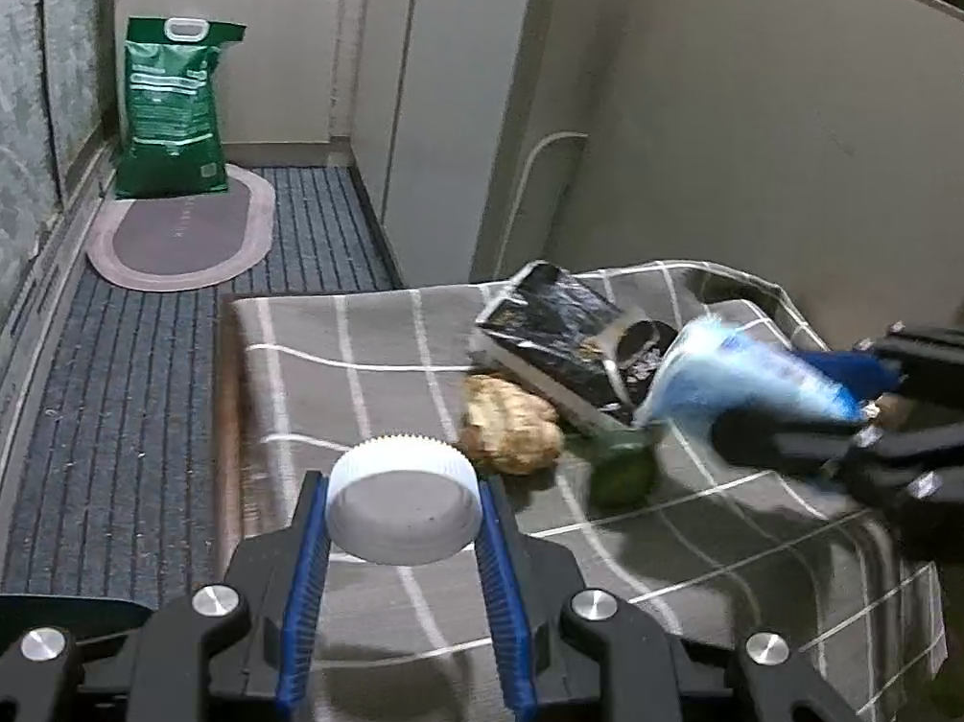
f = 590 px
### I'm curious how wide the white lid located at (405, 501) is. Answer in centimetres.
About 2.9 cm.

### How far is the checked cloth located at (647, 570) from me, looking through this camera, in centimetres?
About 16.7 cm.

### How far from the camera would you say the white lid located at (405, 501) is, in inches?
About 4.2 in.

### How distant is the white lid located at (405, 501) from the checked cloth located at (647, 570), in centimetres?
About 10.7 cm.

